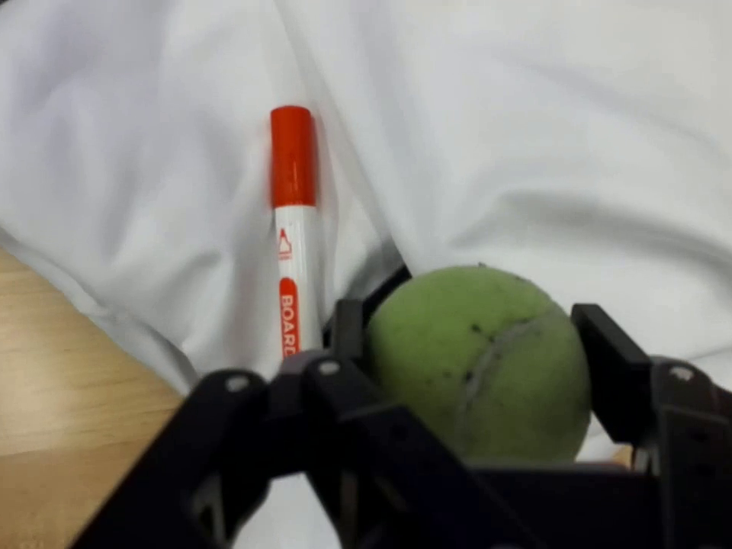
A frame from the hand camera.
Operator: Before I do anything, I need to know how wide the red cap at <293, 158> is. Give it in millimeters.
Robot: 15 mm
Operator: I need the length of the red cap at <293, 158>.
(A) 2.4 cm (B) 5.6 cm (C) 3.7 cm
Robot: (C) 3.7 cm
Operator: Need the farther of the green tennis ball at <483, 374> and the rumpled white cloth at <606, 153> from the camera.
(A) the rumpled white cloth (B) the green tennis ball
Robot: (A) the rumpled white cloth
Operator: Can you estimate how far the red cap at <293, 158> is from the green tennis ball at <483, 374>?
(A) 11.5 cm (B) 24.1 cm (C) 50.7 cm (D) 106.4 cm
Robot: (A) 11.5 cm
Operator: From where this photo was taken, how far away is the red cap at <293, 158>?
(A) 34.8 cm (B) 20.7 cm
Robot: (B) 20.7 cm
